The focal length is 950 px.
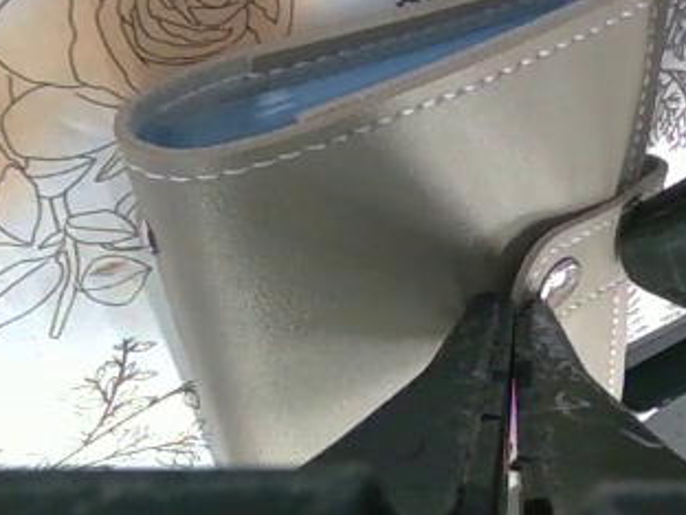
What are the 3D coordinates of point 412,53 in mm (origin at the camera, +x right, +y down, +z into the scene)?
(9, -26, 120)

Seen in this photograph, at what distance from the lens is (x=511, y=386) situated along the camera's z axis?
0.109 m

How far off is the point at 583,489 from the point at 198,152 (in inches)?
2.35

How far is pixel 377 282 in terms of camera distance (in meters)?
0.135

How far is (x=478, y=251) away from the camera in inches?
5.49

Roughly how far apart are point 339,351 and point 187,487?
10.6 centimetres

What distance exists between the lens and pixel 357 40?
122mm

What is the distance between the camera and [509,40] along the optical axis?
120 mm

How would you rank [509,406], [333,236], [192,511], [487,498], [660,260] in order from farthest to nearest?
[660,260] → [333,236] → [509,406] → [487,498] → [192,511]

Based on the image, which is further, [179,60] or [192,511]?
[179,60]

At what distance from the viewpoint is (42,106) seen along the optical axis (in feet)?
0.384

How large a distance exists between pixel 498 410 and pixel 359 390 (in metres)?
0.053

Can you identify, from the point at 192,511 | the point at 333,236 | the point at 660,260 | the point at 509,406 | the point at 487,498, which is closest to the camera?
the point at 192,511

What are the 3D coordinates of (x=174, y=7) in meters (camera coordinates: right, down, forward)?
(-0.019, -0.029, 0.115)

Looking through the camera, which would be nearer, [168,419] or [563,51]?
[563,51]

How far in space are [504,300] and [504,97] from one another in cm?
3.3

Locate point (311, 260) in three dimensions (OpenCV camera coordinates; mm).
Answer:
(-4, 0, 128)

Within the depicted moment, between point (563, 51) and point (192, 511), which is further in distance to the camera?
point (563, 51)

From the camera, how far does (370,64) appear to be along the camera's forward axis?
0.119 metres

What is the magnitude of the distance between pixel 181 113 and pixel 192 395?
0.060 metres

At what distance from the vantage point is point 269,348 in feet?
0.447

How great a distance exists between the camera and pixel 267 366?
0.455 feet

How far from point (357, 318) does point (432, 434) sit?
0.049m
